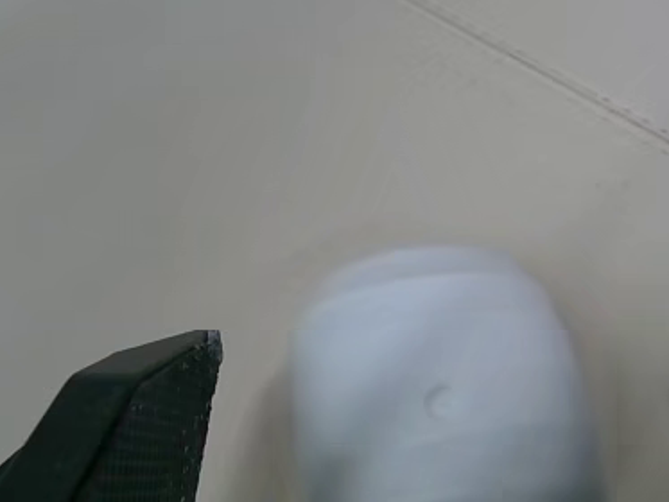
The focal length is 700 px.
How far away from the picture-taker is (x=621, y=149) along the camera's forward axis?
5.22 inches

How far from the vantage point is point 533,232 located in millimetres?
121

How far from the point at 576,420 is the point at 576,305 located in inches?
0.87

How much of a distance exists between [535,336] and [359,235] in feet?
0.12

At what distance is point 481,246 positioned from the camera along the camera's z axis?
118 millimetres

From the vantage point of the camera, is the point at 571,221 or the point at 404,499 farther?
the point at 571,221

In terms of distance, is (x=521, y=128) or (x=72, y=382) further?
(x=521, y=128)

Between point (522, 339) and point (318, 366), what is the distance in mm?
30

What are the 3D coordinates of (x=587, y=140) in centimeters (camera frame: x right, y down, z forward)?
(5.0, -2.2, 13.5)

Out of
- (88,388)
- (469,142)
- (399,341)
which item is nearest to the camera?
(88,388)

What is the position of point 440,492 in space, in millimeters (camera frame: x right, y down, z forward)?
(13, 30, 84)

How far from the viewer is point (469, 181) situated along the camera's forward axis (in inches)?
5.13

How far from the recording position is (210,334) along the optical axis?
3.44 inches

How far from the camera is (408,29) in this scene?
15.4 cm

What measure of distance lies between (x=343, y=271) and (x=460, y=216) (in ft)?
0.08

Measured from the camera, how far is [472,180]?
131 millimetres

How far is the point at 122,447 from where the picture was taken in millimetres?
67

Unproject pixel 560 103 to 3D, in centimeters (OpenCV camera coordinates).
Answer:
(4.6, -3.0, 14.2)

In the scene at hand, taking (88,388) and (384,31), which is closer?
(88,388)

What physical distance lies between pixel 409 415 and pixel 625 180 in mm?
68

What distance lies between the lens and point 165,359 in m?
0.08

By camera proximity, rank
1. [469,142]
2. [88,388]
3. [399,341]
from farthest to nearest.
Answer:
[469,142] > [399,341] > [88,388]
